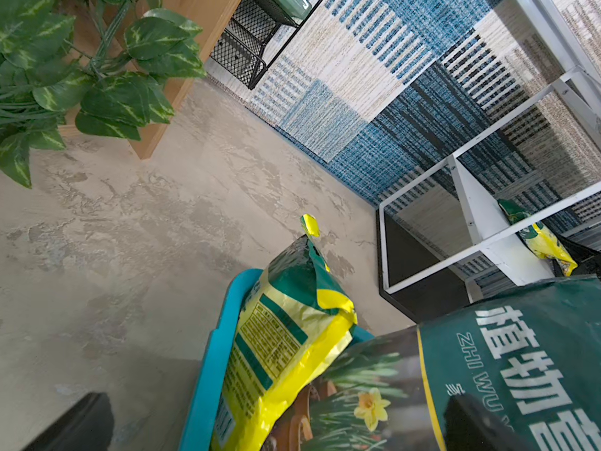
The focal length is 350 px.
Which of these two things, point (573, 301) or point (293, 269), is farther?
point (573, 301)

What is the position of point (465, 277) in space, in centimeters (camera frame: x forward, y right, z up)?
(87.2, 39.4, -11.5)

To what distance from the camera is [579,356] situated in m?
0.23

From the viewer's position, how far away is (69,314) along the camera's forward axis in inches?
10.64

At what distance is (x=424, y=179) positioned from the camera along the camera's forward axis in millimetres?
710

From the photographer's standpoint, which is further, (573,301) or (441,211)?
(441,211)

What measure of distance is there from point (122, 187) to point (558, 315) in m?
0.39

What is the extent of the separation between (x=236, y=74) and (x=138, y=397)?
0.38m

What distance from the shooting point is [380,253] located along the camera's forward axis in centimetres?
65.2

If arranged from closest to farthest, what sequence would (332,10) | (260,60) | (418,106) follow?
(260,60)
(332,10)
(418,106)

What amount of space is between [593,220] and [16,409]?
102.8 cm

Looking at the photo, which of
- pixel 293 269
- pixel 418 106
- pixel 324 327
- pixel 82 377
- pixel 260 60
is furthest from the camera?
pixel 418 106

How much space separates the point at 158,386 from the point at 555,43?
651 mm

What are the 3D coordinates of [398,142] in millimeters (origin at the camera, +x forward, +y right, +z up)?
(674, 184, 150)

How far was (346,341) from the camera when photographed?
21.0 cm

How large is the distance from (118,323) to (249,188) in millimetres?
256

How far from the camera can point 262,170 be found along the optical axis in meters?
0.54

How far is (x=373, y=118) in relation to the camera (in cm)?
63.8

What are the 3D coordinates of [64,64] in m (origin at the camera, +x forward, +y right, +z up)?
(0.206, -0.145, 0.093)

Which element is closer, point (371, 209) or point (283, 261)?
point (283, 261)

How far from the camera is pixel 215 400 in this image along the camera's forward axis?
0.682 feet

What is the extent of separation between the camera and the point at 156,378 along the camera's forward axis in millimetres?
292

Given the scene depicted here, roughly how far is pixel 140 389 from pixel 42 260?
0.12m
